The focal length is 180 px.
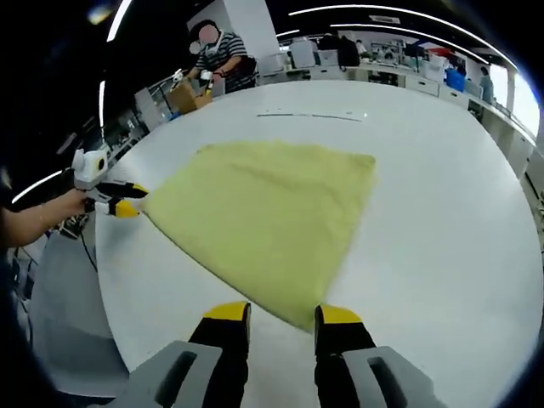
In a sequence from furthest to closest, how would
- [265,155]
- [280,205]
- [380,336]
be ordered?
[265,155] > [280,205] > [380,336]

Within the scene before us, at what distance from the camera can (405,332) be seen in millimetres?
85

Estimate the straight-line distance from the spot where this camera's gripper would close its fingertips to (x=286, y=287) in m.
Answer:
0.008

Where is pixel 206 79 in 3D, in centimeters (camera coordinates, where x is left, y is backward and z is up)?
(50.2, -87.9, 96.1)

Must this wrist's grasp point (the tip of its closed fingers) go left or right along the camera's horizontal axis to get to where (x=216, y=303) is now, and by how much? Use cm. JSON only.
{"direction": "left", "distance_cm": 6.7}

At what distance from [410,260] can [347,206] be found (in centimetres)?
8.0

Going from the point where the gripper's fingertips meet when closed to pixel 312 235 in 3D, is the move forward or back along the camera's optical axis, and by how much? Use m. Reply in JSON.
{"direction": "forward", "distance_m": 0.026}

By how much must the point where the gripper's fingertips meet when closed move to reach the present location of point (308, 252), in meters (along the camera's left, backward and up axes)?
(-0.012, -0.017, 0.028)

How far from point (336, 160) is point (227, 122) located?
412 millimetres

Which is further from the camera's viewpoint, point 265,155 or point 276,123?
point 276,123

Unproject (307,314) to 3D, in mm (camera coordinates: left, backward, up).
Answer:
(-20, -117, -68)

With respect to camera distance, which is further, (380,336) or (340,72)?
(340,72)

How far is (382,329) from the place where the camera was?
0.307 feet

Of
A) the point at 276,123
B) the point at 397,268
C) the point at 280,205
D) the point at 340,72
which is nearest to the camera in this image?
the point at 397,268

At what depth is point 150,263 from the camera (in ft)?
0.622

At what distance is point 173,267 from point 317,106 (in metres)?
0.476

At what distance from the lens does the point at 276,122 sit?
1.228 ft

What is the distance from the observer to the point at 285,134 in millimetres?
318

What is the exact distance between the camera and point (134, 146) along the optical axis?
1.051 metres

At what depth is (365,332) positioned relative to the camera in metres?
0.068

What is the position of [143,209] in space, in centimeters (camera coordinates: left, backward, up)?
(26.8, -28.1, 2.0)

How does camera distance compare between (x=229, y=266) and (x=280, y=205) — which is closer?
(x=229, y=266)

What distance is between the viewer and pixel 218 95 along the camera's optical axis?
3.840 ft

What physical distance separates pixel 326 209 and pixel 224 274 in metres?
0.113

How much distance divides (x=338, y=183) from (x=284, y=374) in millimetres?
189

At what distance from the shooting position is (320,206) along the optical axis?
169 millimetres

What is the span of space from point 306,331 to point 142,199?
0.400 metres
